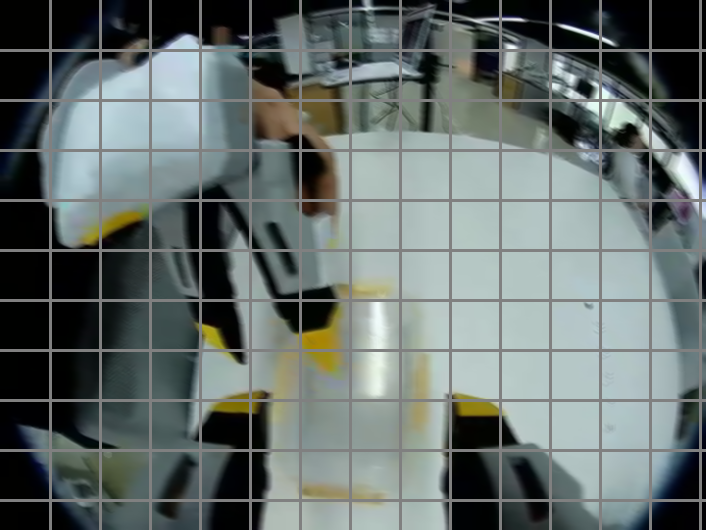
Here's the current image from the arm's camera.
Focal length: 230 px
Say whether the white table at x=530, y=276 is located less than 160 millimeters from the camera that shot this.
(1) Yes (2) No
(2) No
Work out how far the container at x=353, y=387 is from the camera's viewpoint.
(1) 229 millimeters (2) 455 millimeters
(1) 229 millimeters
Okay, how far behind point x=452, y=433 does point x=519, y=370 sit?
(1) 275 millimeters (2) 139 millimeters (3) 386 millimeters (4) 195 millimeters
(2) 139 millimeters
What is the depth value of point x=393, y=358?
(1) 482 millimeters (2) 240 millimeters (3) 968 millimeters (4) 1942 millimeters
(2) 240 millimeters
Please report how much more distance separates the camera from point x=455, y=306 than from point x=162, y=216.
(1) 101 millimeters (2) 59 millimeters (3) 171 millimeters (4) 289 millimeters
(3) 171 millimeters
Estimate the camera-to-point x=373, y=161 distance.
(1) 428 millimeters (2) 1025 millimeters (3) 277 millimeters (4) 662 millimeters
(1) 428 millimeters
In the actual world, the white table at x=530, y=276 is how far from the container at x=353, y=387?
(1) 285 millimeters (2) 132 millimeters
(1) 285 millimeters
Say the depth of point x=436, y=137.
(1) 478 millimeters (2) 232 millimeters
(1) 478 millimeters
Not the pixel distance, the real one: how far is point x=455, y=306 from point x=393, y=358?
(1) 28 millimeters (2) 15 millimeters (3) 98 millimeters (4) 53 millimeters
(3) 98 millimeters
